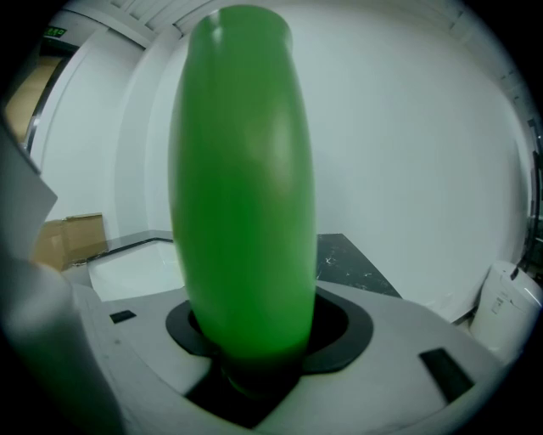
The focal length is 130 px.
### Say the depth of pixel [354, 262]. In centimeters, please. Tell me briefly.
Seen from the camera, pixel [354, 262] lies at a depth of 19.3 cm.

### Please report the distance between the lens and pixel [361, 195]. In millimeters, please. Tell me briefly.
From the lens, pixel [361, 195] is about 338 mm away.

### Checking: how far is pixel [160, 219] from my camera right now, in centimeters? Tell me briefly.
The estimated depth of pixel [160, 219] from the camera is 57.6 cm.

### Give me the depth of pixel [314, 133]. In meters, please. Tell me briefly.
Relative to the camera, pixel [314, 133] sits at a depth of 0.351 m.

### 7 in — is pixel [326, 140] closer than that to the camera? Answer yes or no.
No

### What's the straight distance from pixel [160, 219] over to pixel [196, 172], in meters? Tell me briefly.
From pixel [160, 219] to pixel [196, 172] it is 0.782 m.

